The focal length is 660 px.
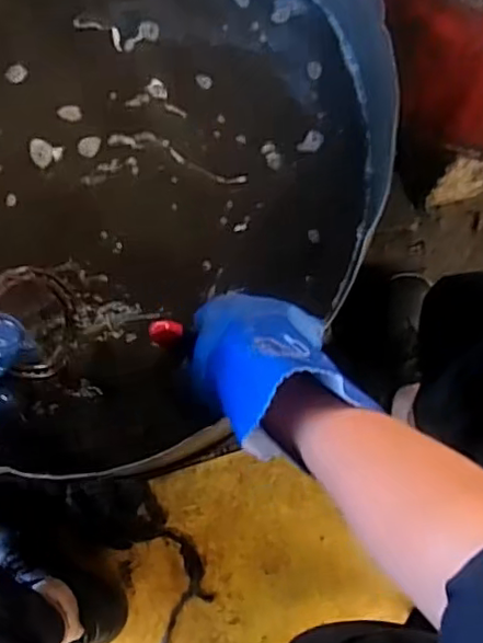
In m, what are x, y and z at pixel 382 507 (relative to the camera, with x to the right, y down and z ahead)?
(0.074, 0.100, 0.344)

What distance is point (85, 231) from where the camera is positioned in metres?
0.619

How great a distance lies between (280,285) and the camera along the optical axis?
618 millimetres

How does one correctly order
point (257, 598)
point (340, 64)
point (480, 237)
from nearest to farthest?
point (340, 64), point (257, 598), point (480, 237)

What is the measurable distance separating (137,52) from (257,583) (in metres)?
0.613

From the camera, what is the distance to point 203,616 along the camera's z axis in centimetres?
79.7

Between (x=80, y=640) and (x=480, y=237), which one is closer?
(x=80, y=640)

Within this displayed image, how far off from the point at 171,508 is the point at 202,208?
406mm

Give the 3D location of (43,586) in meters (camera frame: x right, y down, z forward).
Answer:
(-0.228, 0.303, 0.691)

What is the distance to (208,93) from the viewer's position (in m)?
0.653

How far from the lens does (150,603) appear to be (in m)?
0.804

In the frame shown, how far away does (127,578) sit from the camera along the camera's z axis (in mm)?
814

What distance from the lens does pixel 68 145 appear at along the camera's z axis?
0.639 metres

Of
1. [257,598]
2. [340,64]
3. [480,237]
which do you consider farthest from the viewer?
[480,237]

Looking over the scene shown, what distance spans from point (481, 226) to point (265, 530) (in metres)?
0.478

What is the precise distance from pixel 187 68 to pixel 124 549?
55.7 cm

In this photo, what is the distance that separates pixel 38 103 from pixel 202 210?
0.184 metres

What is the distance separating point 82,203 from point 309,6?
0.275 m

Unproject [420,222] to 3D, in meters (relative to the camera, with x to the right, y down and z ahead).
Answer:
(0.217, -0.109, 0.901)

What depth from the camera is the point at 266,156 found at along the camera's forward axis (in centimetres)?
63.6

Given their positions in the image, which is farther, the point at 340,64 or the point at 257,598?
the point at 257,598

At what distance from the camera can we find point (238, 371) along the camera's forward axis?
42.6 cm

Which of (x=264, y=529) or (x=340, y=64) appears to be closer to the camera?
(x=340, y=64)
